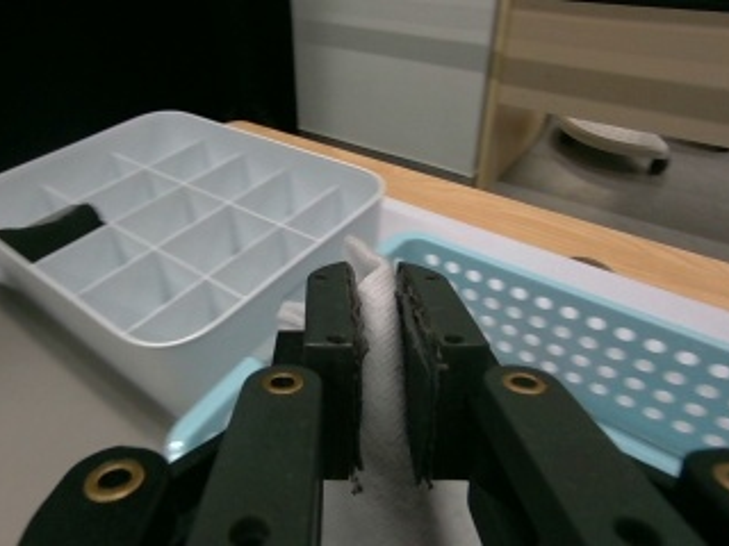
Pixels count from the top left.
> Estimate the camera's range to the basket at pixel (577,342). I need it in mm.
301
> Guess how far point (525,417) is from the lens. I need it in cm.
6.5
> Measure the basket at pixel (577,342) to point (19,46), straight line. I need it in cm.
119.4
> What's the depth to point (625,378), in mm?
295
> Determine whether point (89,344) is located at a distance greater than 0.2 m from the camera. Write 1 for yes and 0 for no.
1
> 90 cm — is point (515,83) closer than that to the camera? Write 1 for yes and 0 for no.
0
